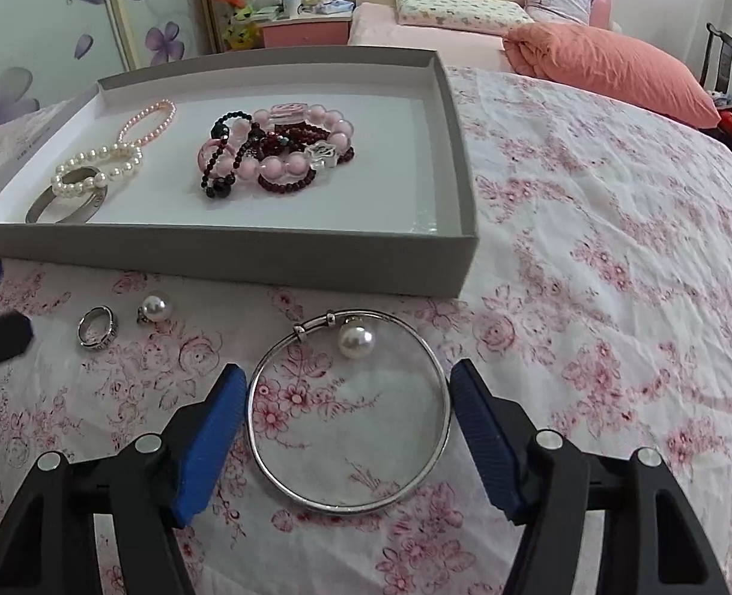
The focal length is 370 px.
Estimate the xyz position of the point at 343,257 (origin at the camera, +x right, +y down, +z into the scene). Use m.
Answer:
(-0.008, -0.014, 0.126)

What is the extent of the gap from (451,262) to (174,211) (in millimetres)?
145

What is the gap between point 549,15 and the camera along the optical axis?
1302 mm

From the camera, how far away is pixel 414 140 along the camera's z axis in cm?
20.9

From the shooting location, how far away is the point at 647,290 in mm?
147

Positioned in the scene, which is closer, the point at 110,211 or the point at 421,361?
the point at 421,361

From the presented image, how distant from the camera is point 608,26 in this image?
135.6 centimetres

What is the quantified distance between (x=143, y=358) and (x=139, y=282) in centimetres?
4.1

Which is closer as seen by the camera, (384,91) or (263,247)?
(263,247)

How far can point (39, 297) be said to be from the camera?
0.143m

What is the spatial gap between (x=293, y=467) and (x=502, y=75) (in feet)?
1.159

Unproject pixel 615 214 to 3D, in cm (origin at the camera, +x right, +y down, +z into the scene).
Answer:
(14.8, -4.6, 17.8)

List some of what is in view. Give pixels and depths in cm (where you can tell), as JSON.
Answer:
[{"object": "pink nightstand", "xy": [304, 27], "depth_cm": 143.2}, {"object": "grey tray", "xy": [229, 253], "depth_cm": 13.1}, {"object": "pearl earring", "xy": [155, 307], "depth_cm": 13.3}, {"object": "pearl bracelet", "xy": [101, 169]}, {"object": "bed", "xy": [430, 41], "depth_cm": 115.1}, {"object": "silver ring", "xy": [96, 328]}]

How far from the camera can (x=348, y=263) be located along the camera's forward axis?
5.08 inches

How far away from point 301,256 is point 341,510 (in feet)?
0.283

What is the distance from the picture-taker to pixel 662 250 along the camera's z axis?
0.537 feet

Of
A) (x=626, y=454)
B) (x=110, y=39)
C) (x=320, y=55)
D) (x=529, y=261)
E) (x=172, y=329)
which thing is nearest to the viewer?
(x=626, y=454)

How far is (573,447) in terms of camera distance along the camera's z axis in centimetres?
7.2
